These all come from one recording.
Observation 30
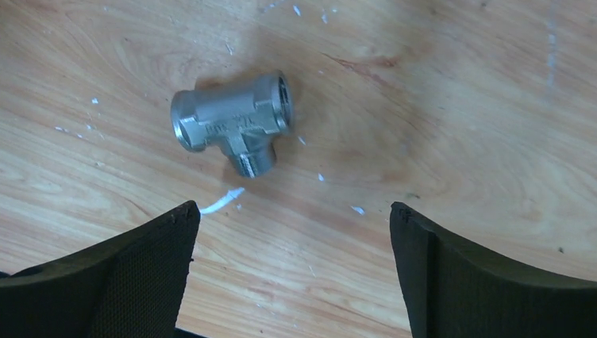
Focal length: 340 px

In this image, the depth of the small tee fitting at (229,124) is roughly 0.13 m.
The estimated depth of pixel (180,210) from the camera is 0.13 m.
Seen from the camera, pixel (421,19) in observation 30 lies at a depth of 0.13 m.
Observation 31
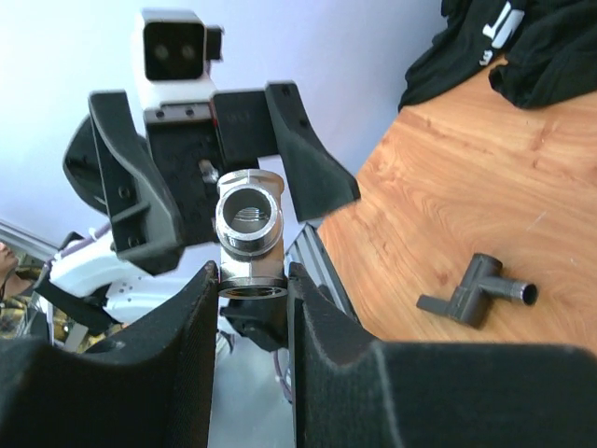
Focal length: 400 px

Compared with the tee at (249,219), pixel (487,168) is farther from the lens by 0.32 m.
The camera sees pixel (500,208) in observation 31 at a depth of 0.41 m.
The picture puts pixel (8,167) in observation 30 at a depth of 0.18 m.
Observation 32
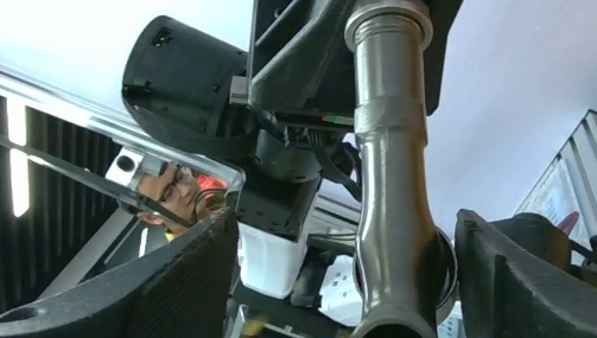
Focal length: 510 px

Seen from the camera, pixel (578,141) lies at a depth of 0.61 m.
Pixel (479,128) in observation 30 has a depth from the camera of 0.15 m.
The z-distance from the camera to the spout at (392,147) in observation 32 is 0.13 m.
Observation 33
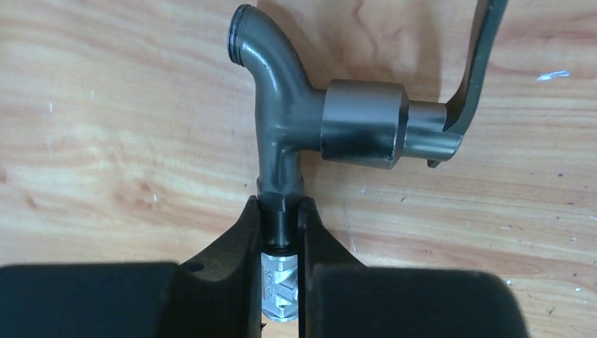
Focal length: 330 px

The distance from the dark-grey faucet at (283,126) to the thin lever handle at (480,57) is 0.06 m.
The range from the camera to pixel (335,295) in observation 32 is 0.53 m.
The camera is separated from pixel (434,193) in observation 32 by 0.75 m.
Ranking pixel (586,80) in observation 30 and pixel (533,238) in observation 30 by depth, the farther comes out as pixel (533,238) in observation 30.
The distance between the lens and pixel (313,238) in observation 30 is 0.18 m.
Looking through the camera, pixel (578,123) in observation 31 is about 0.38 m away.
